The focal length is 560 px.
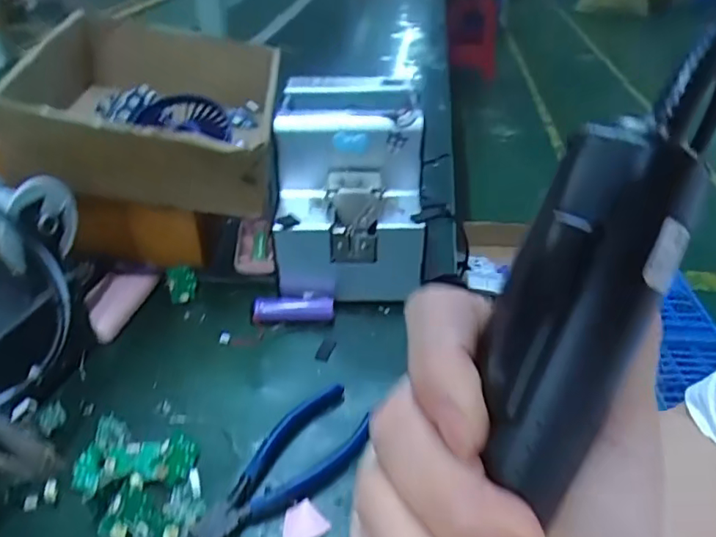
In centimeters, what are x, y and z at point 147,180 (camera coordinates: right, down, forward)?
(-15.8, -6.7, 42.1)

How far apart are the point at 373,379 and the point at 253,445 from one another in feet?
0.333

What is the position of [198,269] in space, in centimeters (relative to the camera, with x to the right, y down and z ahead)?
(-14.6, 0.1, 51.1)

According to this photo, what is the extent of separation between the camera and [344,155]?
1.525 ft

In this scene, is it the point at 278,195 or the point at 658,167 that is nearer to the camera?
the point at 658,167

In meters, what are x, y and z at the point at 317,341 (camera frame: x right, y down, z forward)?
(-0.033, 0.060, 0.457)

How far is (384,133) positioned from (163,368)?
0.253 meters

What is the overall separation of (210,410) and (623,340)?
1.025ft

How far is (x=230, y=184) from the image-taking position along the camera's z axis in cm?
43.3

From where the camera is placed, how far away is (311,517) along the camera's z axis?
33.0cm

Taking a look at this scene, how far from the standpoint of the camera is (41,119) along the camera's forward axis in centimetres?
38.3

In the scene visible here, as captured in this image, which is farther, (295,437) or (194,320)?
(194,320)

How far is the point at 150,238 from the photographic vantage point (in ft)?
1.702

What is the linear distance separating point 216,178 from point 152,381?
0.159 m

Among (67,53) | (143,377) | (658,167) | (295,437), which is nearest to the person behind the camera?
(658,167)

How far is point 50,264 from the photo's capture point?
35.4 cm

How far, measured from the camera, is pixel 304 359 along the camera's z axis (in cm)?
43.8

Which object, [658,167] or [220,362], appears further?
[220,362]

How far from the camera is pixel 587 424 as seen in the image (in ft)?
0.485

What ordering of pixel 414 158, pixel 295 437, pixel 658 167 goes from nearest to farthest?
pixel 658 167, pixel 295 437, pixel 414 158

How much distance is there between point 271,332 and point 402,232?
135 millimetres

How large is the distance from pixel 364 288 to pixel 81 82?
349mm

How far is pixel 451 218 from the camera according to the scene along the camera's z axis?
2.040 feet
